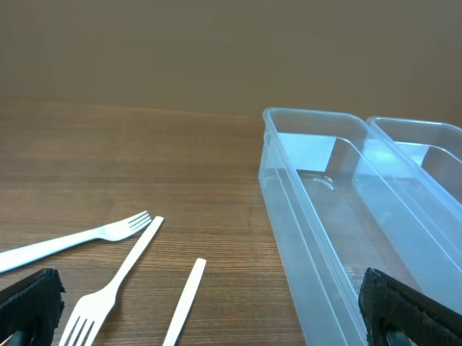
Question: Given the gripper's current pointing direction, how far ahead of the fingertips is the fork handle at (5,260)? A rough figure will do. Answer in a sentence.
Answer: The forward distance from the fingertips along the approach axis to the fork handle at (5,260) is 15 centimeters.

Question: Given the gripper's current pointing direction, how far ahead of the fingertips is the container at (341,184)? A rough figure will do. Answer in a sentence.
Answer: The forward distance from the fingertips along the approach axis to the container at (341,184) is 32 centimeters.

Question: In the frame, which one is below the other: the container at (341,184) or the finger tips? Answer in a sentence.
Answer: In the frame, the finger tips are below the container at (341,184).

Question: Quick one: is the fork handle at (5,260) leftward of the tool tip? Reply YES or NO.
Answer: YES

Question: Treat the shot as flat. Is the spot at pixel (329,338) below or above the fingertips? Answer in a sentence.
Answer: The spot at pixel (329,338) appears below the fingertips in the shot.

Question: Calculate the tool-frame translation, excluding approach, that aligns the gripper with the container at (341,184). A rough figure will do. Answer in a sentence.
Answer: The sideways and vertical offset from the gripper's axis to the container at (341,184) is 18 centimeters right and 14 centimeters down.

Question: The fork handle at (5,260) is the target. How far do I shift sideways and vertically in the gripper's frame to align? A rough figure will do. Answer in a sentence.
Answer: Aligning the claw with the fork handle at (5,260) in the gripper's own frame takes 19 centimeters left and 12 centimeters down.

